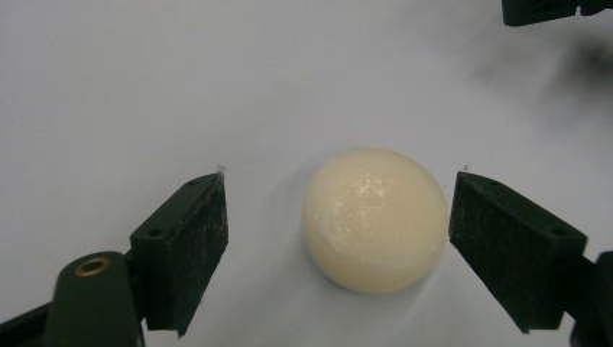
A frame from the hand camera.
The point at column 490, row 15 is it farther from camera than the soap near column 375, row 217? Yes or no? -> Yes.
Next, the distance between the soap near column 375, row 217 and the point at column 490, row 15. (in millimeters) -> Approx. 260 mm.
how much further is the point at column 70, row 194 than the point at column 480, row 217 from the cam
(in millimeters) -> Approx. 85 mm.
